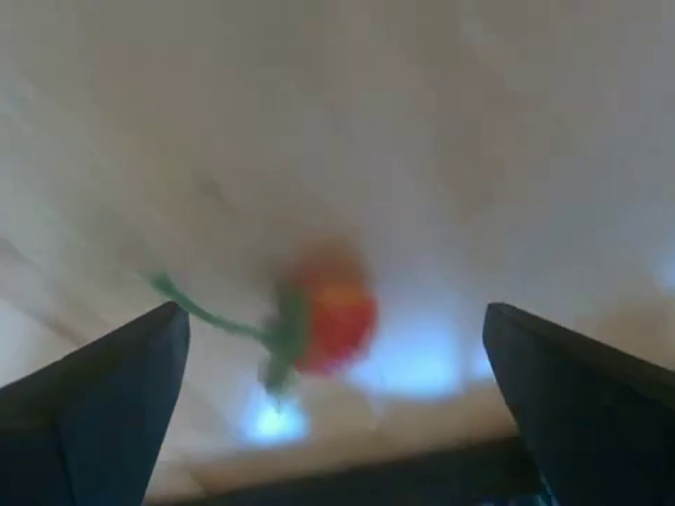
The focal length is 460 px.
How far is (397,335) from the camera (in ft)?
0.392

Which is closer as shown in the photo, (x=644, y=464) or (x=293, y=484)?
(x=644, y=464)

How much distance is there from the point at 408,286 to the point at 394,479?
0.114 metres

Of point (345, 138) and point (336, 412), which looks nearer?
point (345, 138)

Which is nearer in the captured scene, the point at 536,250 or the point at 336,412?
the point at 536,250

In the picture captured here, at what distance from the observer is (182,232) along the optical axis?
8.9 centimetres

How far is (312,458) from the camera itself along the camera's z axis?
6.65 inches

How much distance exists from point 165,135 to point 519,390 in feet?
0.276

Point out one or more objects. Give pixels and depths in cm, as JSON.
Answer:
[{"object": "strawberry", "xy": [331, 323], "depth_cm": 11.3}]

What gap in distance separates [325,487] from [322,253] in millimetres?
132

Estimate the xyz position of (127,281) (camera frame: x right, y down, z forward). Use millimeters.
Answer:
(-47, 6, 97)

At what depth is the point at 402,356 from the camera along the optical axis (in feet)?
0.414

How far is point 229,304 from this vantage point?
4.16 inches

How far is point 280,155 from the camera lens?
3.12 inches

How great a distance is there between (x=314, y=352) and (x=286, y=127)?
65 millimetres

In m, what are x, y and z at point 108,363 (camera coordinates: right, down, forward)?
(-0.036, 0.017, 0.069)

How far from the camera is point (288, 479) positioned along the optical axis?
0.183 m

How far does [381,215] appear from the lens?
9.1 cm
